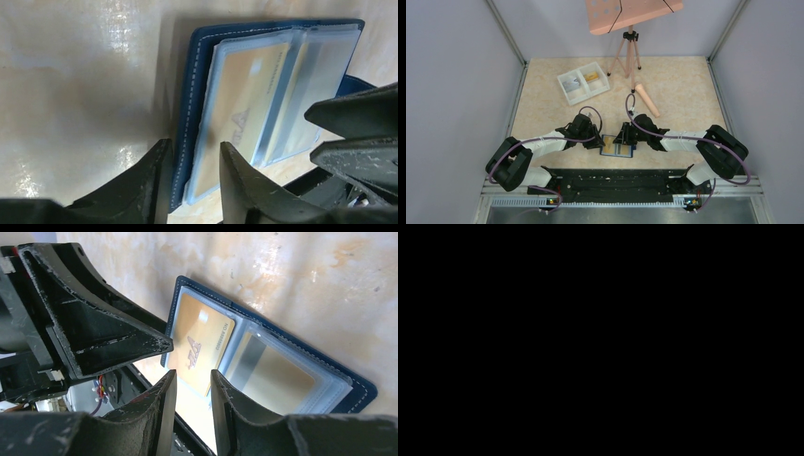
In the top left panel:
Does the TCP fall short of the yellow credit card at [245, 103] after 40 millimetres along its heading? no
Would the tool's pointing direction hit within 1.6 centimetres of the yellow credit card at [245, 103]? no
